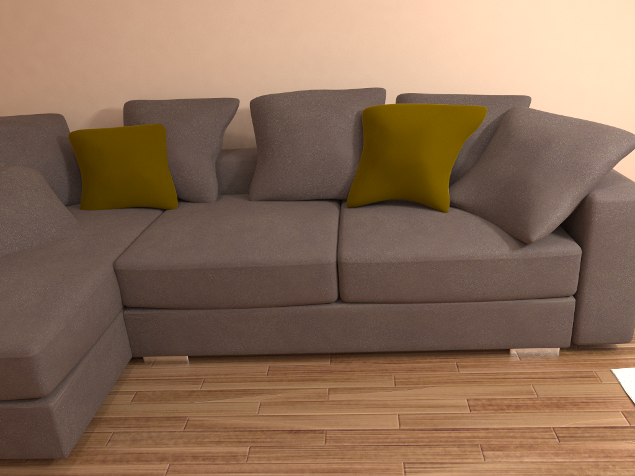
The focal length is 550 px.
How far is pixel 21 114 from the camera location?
3681 mm

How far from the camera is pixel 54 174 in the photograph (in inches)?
123

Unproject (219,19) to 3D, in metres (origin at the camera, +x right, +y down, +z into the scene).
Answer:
(-0.60, -1.34, 3.38)

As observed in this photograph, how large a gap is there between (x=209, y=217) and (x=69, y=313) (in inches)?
36.5

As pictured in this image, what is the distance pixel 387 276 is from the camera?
2.36 m

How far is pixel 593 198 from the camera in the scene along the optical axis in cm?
221

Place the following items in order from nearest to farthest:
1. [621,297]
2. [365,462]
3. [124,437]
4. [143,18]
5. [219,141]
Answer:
[365,462]
[124,437]
[621,297]
[219,141]
[143,18]

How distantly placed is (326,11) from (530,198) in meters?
1.78

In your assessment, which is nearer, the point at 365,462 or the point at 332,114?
the point at 365,462

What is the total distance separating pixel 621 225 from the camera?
2222 mm

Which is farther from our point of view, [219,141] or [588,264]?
[219,141]

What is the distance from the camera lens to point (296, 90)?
351 cm

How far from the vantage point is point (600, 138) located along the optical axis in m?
2.27

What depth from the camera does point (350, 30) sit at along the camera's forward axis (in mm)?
3358

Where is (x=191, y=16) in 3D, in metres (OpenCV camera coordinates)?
(-0.78, -1.36, 3.38)

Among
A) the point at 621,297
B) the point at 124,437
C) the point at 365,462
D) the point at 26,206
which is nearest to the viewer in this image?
the point at 365,462

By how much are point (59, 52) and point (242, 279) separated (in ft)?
7.20

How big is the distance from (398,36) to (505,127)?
1.07 metres

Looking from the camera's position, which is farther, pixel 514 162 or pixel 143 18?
pixel 143 18

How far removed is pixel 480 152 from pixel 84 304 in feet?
6.54

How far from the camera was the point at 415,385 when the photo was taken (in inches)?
93.1

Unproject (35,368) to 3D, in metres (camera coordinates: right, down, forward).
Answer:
(-0.96, 0.45, 1.88)

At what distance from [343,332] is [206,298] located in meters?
0.63
